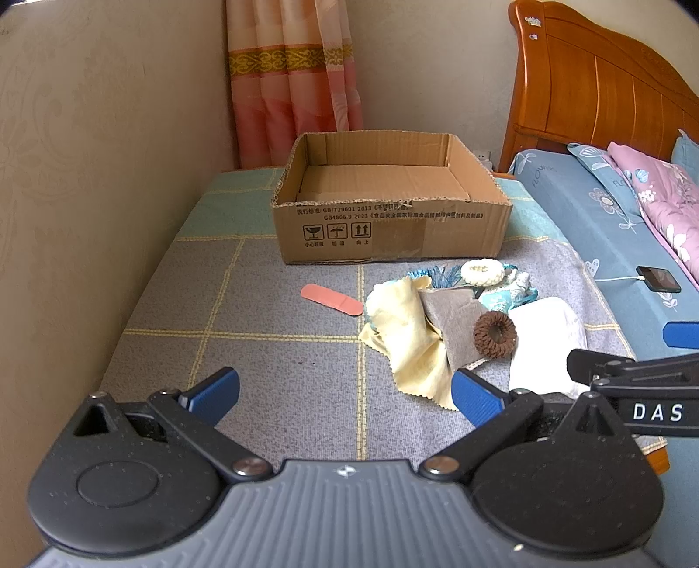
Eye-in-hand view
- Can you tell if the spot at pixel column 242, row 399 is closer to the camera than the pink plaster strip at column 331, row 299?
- Yep
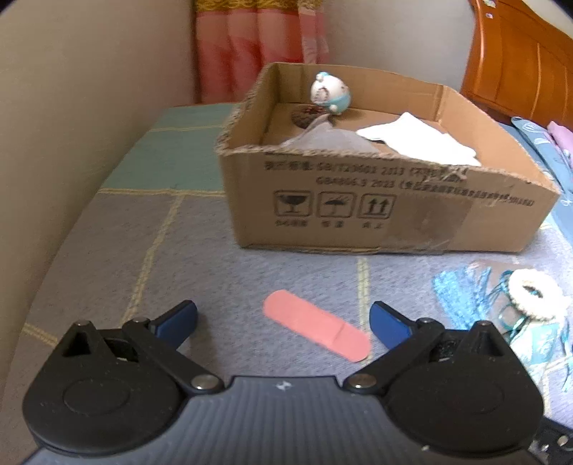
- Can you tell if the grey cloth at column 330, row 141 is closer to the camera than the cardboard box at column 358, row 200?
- Nope
